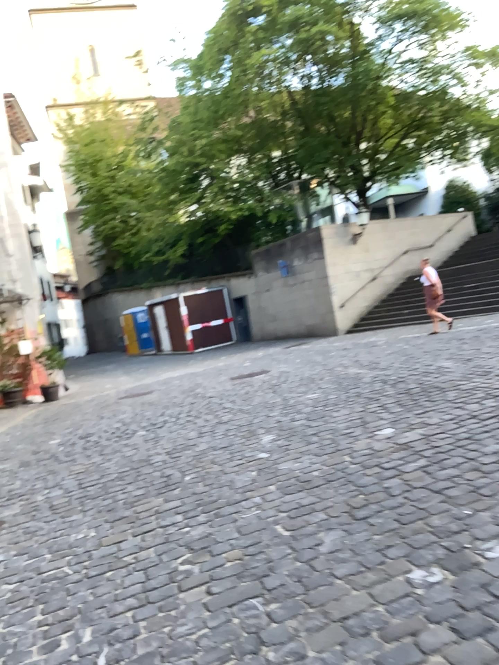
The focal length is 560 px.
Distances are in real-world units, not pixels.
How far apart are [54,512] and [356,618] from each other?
8.96 ft

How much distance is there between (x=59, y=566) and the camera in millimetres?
3107

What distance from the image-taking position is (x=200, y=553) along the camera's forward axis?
2.89 metres

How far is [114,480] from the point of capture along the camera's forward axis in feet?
14.9

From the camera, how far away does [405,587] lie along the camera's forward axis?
7.30ft

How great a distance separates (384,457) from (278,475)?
74 centimetres

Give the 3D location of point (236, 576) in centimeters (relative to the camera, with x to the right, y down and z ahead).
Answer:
(-5, 117, 258)

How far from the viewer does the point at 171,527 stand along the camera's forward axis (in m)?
3.32

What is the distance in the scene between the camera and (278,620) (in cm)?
219

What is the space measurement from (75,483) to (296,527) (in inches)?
96.9

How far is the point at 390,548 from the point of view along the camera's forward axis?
255 cm

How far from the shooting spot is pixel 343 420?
16.3 feet

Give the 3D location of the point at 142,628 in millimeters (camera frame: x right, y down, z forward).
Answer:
(-441, 1271, 2332)

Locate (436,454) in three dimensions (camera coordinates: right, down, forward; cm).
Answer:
(123, 84, 363)

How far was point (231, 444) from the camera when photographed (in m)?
4.94
